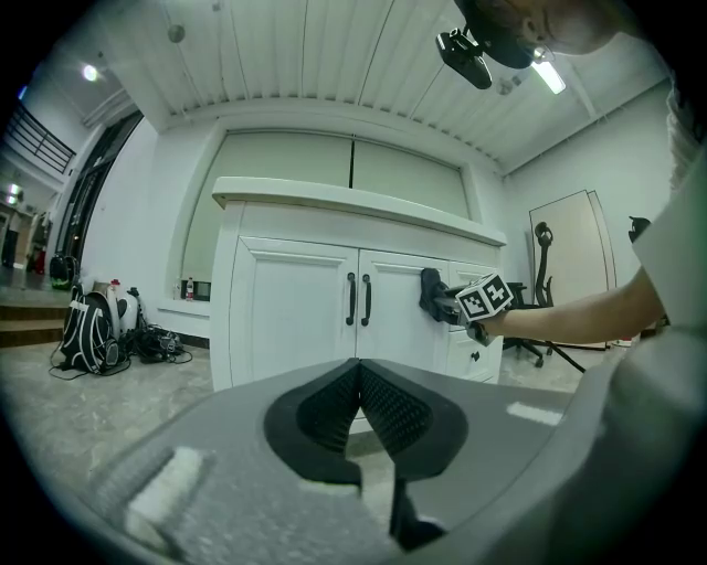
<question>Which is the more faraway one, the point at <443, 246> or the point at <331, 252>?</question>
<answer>the point at <443, 246></answer>
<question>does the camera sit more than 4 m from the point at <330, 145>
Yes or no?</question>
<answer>no</answer>
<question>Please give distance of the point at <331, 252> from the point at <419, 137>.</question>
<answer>approximately 2.374 m</answer>
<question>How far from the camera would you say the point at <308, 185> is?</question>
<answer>approximately 0.344 m</answer>
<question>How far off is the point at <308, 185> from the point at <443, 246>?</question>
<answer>approximately 0.413 m</answer>
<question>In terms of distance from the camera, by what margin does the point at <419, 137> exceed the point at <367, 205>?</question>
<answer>approximately 1.314 m</answer>
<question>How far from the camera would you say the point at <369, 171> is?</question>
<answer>approximately 1.719 m</answer>
